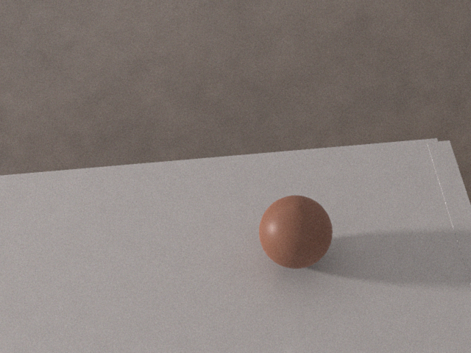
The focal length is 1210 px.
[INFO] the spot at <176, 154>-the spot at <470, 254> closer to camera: spot at <470, 254>
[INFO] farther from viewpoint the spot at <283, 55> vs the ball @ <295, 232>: spot at <283, 55>
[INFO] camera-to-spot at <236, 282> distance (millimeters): 707
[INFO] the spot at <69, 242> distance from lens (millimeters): 730
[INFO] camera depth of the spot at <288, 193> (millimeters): 755
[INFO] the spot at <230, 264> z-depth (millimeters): 716
